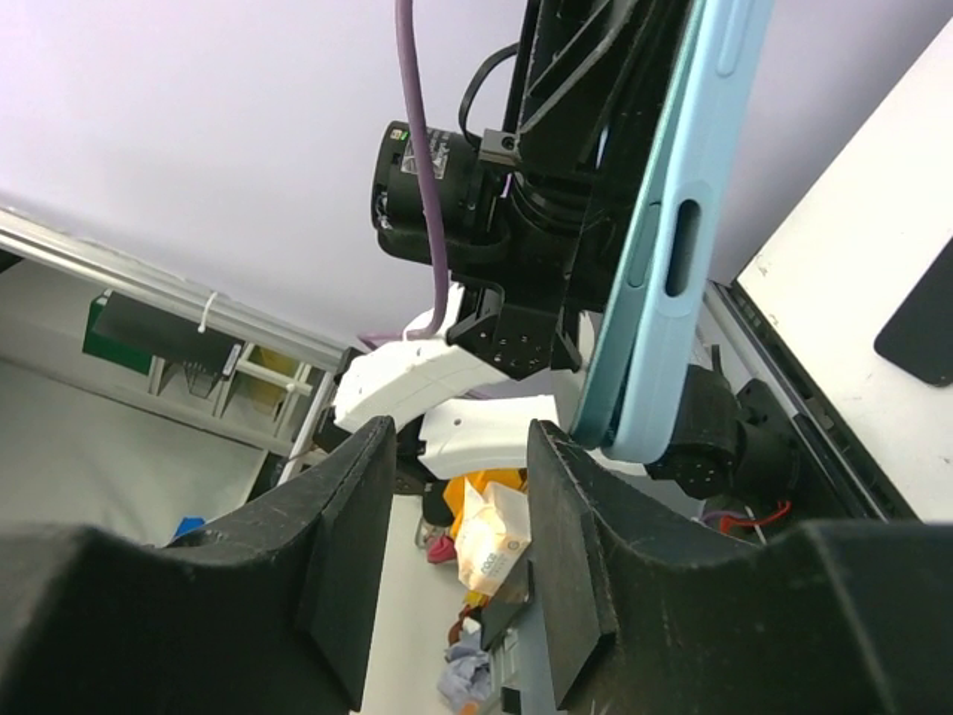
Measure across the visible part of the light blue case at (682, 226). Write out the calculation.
Actual span ≈ 1.6 cm
Edge pixels: (634, 212), (713, 235)
Apparent span = sqrt((713 - 634)^2 + (235 - 212)^2) = 82 px
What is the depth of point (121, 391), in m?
2.877
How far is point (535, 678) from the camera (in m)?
0.723
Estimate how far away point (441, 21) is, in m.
0.556
